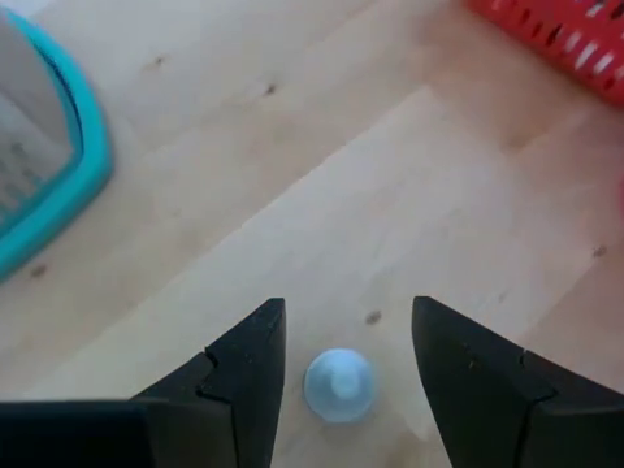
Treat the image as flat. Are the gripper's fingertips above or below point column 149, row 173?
Below.
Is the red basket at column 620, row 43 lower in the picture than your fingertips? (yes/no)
No.
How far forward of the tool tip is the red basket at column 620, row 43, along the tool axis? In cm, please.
6.4 cm.
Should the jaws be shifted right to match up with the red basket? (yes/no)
Yes.
